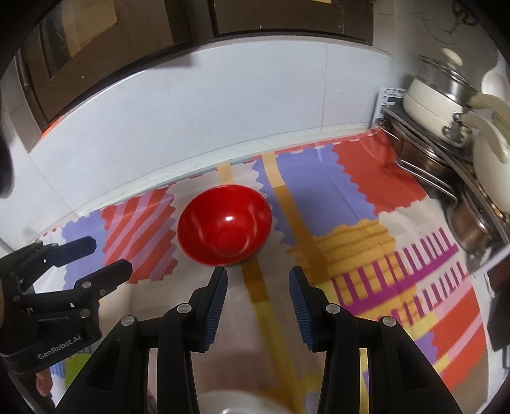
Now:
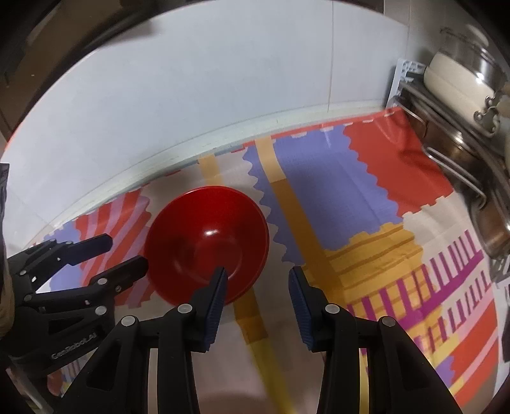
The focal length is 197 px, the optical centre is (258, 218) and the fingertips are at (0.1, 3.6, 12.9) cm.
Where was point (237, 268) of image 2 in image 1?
[246, 245]
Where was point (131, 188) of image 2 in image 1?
[160, 185]
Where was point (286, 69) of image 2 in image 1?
[288, 100]
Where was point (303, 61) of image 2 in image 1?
[301, 94]
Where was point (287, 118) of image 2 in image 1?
[287, 138]
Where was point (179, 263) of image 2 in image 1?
[202, 241]
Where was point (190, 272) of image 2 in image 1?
[210, 247]
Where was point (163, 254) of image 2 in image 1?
[191, 232]
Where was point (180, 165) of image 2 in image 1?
[203, 170]
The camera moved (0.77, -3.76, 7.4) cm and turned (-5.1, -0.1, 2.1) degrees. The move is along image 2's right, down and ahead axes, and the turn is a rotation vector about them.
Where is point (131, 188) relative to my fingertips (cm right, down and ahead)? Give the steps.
In image 1: (160, 185)
Lens distortion: too large to triangulate
Estimated depth: about 25.7 cm
Right of the camera: about -19.6 cm
Down from the camera: about -4.8 cm
Offset = (right, down, depth) - fingertips = (-19.6, -4.8, 25.7) - (0.1, 3.6, 12.9) = (-19.7, -8.4, 12.8) cm
If I closed now, would that point be between the fingertips? no
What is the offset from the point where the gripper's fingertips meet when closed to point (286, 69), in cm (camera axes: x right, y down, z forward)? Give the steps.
In image 1: (288, 100)
Lens distortion: too large to triangulate
Estimated depth: about 20.4 cm
Right of the camera: about 3.8 cm
Down from the camera: about -19.8 cm
Offset = (right, down, depth) - fingertips = (3.8, -19.8, 20.4) - (0.1, 3.6, 12.9) = (3.7, -23.4, 7.5) cm
If I closed now, would that point be between the fingertips? no
